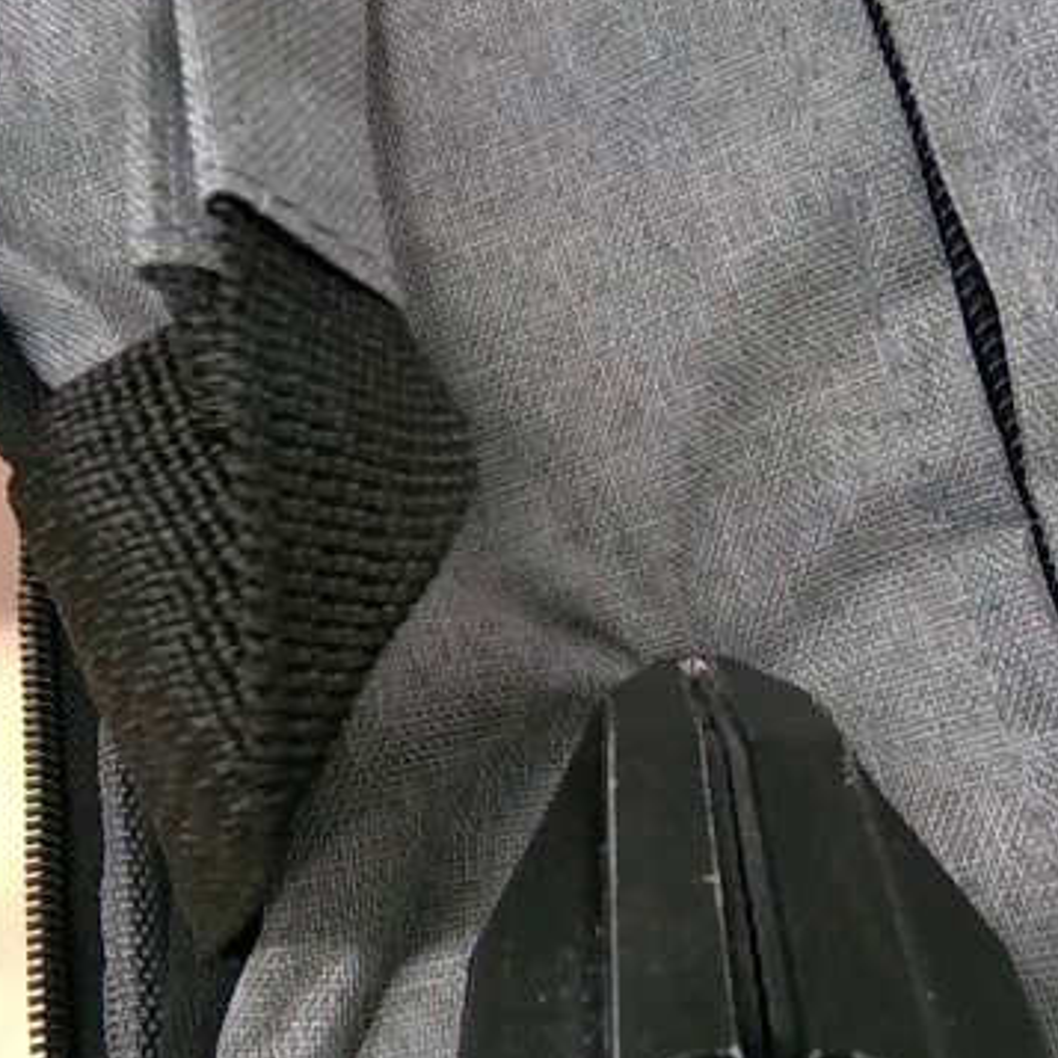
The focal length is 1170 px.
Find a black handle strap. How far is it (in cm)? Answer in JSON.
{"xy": [244, 484], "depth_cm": 7.0}
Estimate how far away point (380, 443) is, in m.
0.082
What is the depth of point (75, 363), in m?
0.093
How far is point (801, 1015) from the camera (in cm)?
6.0
